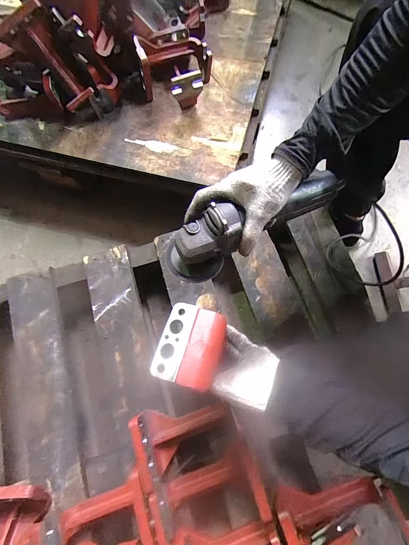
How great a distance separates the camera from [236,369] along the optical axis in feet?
1.188

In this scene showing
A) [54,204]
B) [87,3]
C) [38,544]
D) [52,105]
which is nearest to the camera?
[38,544]

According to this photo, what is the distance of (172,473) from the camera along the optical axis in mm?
479

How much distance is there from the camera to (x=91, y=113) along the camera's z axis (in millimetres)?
650

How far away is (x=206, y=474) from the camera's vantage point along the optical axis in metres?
0.474

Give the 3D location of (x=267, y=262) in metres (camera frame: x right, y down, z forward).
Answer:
(0.139, -0.024, 0.576)

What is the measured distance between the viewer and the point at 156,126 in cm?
63.1

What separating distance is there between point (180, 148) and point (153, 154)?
0.213ft

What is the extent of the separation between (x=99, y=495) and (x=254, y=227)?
1.775 ft

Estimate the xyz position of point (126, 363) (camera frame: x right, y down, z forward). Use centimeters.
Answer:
(-15.5, 18.1, 53.6)

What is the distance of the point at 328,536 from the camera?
38.7 cm

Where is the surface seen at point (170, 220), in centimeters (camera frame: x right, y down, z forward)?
(-9.7, -15.2, 75.6)

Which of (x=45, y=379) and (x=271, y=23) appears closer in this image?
(x=45, y=379)

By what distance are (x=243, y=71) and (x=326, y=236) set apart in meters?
0.466

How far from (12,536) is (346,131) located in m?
0.785

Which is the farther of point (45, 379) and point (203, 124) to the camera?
point (203, 124)

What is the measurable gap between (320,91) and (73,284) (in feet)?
3.044

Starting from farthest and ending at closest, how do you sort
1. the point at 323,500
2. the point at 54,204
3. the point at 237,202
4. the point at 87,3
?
the point at 54,204
the point at 87,3
the point at 323,500
the point at 237,202

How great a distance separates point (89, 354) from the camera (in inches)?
25.01

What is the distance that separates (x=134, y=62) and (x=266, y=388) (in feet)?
2.578

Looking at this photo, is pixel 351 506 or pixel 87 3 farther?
pixel 87 3

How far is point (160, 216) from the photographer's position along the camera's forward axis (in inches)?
29.89

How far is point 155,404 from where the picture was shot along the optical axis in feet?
1.702
